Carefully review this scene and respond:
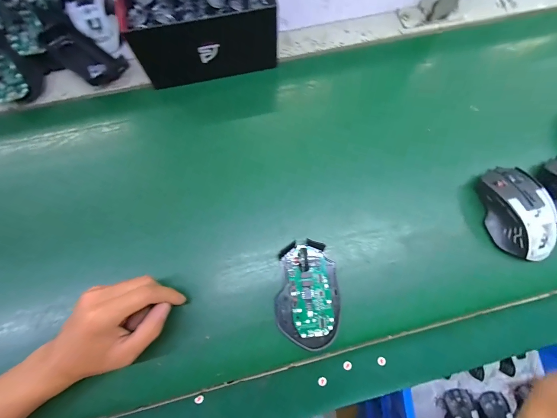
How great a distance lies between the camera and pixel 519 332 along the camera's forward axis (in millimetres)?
302

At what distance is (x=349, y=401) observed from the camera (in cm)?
27.7

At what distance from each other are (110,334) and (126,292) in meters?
0.037

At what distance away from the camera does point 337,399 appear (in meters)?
0.278

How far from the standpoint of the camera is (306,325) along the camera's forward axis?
0.293 metres

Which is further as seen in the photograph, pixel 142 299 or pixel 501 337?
pixel 501 337

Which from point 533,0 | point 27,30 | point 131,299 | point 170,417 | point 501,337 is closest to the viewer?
point 131,299

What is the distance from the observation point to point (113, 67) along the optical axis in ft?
1.236

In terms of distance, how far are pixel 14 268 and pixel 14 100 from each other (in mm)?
283

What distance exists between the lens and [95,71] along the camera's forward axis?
0.380 metres

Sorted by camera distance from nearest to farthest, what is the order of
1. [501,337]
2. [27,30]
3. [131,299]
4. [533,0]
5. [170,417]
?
[131,299] < [170,417] < [501,337] < [27,30] < [533,0]

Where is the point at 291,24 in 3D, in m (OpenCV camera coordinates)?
(0.021, -0.303, 0.431)

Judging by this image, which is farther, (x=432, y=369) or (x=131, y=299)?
(x=432, y=369)

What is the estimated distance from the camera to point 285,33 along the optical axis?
0.416 metres

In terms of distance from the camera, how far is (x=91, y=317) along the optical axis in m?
0.230

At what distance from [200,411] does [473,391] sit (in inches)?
27.24

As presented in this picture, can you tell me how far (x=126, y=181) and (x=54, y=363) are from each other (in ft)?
0.848

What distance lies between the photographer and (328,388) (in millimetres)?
281

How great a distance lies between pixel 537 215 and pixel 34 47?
27.80 inches

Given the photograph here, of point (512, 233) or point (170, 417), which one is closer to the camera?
point (170, 417)

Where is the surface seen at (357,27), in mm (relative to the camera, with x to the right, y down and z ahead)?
(126, -288, 418)

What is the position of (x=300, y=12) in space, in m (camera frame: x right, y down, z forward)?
(0.037, -0.326, 0.436)

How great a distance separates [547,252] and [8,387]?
0.587 meters
